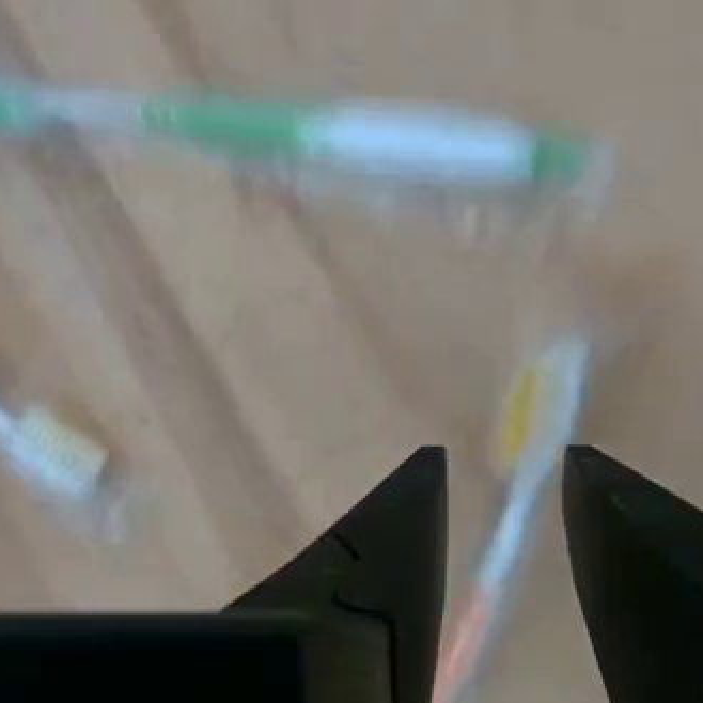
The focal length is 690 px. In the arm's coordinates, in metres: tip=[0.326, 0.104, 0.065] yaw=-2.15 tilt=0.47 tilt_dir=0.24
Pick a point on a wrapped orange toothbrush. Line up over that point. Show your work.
Wrapped orange toothbrush: at (511, 498)
Going straight down, the gripper lands at: (573, 417)
Error right in the image ≈ -0.015 m
Error up in the image ≈ -0.022 m
Image right, in the arm's axes = (cos(yaw), sin(yaw)) = (cos(-2.15), sin(-2.15)) = (-0.547, -0.837)
Image up, in the arm's axes = (-sin(yaw), cos(yaw)) = (0.837, -0.547)
Move = error right × image right + error up × image up = -0.015 × (-0.547, -0.837) + (-0.022) × (0.837, -0.547) = (-0.010, 0.025) m
New position = tip + move = (0.326, 0.104) + (-0.010, 0.025) = (0.316, 0.129) m
Length of the move = √((-0.010)² + 0.025²) = 0.027 m
Lined up before the move (within 0.02 m)? 0.027 ≥ 0.02, so no
